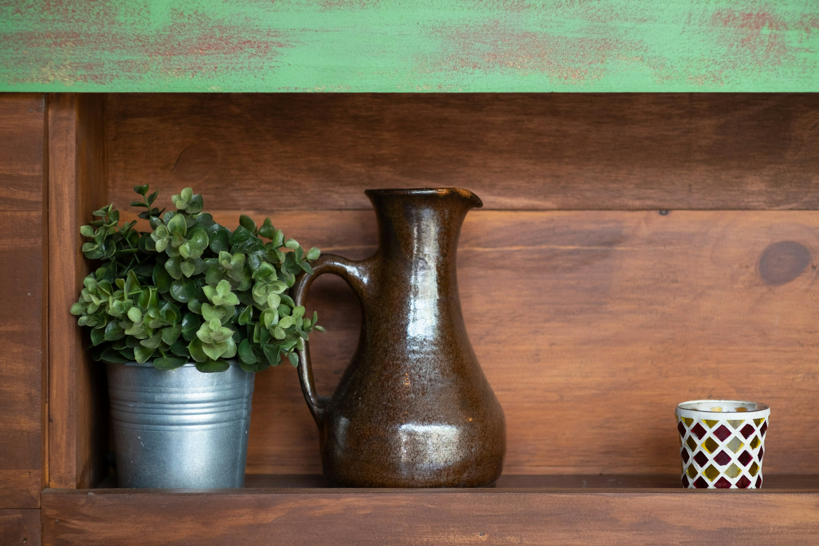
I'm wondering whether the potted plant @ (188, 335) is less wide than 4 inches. No.
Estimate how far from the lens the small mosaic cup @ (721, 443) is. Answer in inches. About 36.6 inches.
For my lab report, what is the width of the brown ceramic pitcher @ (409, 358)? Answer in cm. About 14.6 centimetres.
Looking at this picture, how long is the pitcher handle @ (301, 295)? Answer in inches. About 5.6 inches.
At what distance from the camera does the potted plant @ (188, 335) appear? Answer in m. About 0.903 metres.
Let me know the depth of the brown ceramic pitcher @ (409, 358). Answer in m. About 0.945 metres.
